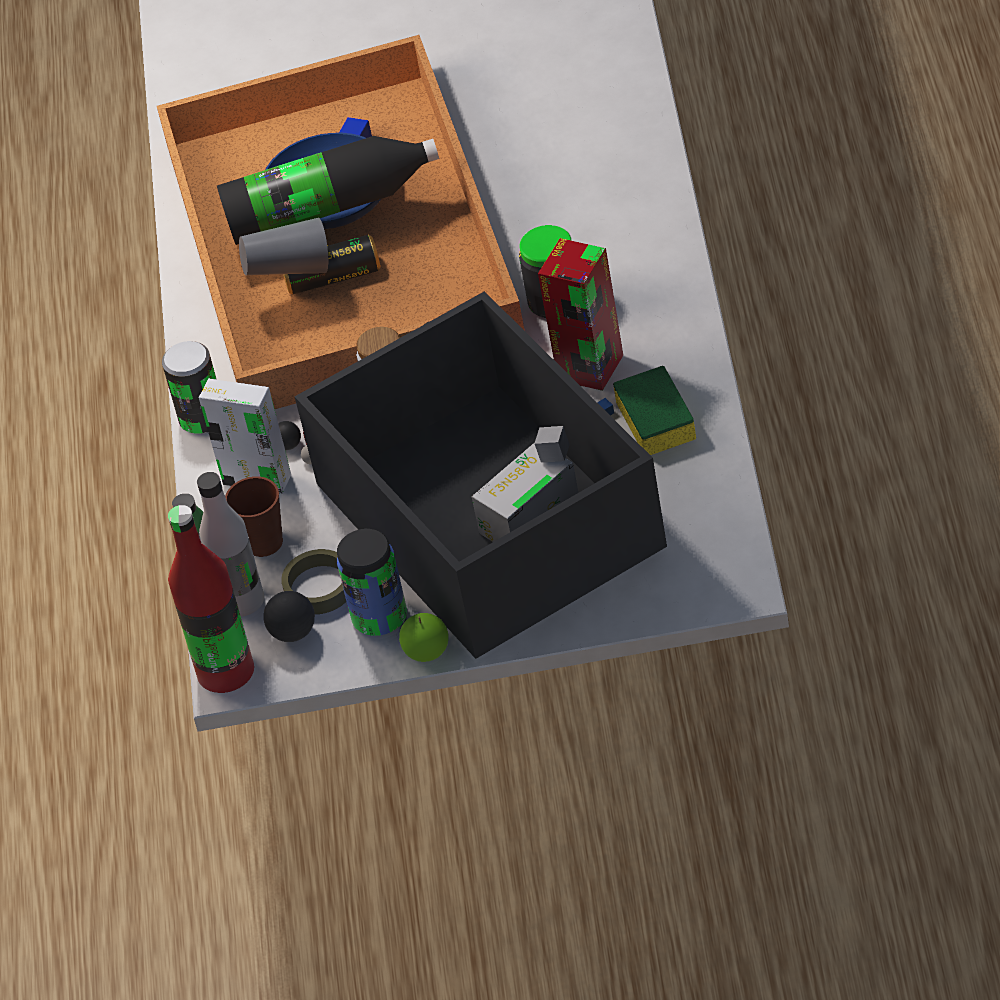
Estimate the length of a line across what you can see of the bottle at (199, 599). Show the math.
Real span ≈ 7.3 cm
Opposite edges: (176, 606), (232, 590)
Span in the image = √((232 - 176)² + (606 - 590)²) = 58 px
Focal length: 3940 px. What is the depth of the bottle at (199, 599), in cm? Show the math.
Distance = focal length × real span / span in the image = 3940 × 7.3 / 58 = 495.9 cm
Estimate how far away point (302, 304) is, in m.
5.54
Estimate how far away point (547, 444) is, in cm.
513.4
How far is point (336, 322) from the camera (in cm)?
550.3
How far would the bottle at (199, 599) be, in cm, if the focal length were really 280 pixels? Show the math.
Distance = focal length × real span / span in the image = 280 × 7.3 / 58 = 35.2 cm
